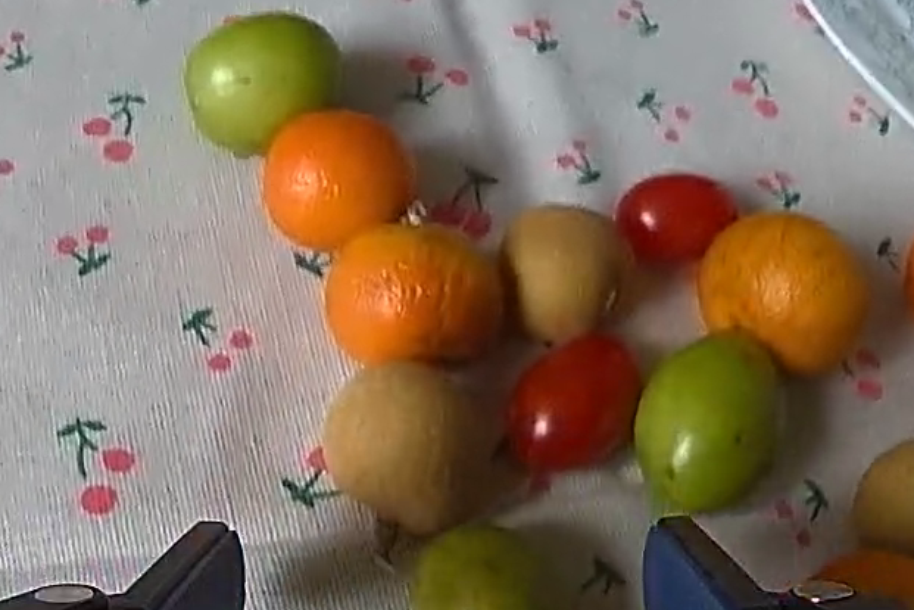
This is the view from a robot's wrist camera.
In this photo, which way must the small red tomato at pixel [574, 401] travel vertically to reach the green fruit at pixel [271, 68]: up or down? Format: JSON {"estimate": "up"}
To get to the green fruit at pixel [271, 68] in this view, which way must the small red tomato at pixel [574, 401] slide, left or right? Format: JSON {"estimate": "left"}
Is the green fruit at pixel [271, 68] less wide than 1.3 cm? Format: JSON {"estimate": false}
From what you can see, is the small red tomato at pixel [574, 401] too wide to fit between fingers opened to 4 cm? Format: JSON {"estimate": false}
